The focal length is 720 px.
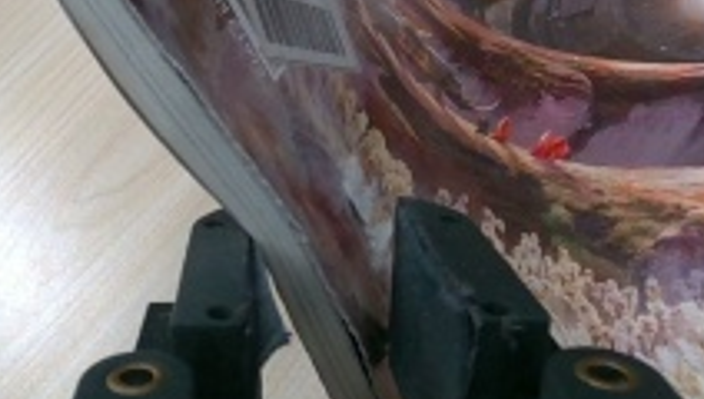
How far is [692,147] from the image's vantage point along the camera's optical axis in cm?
17.7

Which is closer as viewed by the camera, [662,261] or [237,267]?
[237,267]

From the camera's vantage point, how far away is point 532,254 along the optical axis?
16.7 centimetres

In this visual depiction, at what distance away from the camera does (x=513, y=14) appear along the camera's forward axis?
0.714 feet

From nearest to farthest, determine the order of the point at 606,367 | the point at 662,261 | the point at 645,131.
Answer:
the point at 606,367 < the point at 662,261 < the point at 645,131

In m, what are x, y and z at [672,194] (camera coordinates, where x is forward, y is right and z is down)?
(0.171, 0.071, -0.001)

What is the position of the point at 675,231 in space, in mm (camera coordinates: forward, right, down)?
(164, 69, 7)

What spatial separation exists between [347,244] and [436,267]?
0.017 metres

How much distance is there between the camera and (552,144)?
0.188 metres

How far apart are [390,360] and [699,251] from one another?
9.0cm

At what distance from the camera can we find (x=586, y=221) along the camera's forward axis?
6.73 inches

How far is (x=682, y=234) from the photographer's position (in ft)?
0.533

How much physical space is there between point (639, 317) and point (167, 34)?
0.113 meters

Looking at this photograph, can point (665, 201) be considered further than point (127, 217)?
No

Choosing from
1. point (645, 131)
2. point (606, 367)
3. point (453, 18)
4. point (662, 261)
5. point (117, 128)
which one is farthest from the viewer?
point (117, 128)

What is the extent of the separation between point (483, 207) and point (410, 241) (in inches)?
3.39

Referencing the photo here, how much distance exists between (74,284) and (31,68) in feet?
0.473

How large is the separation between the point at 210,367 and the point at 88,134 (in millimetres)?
220

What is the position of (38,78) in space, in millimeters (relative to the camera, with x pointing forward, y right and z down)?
(309, -140, -54)

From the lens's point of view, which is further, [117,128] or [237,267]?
[117,128]

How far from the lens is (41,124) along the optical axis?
0.934 feet

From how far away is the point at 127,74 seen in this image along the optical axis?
0.241 ft

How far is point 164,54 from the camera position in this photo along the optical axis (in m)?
0.073
